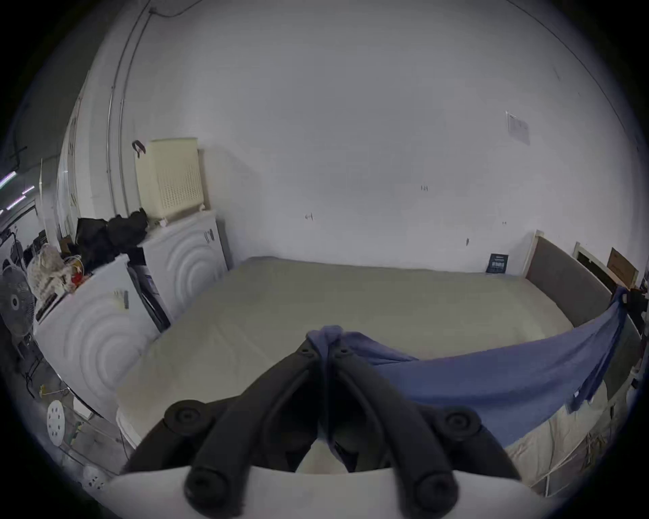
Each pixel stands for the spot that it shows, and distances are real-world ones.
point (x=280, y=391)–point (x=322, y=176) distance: 1.046 m
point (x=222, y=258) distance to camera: 1.169 m
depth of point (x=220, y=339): 0.592 m
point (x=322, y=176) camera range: 0.979 m
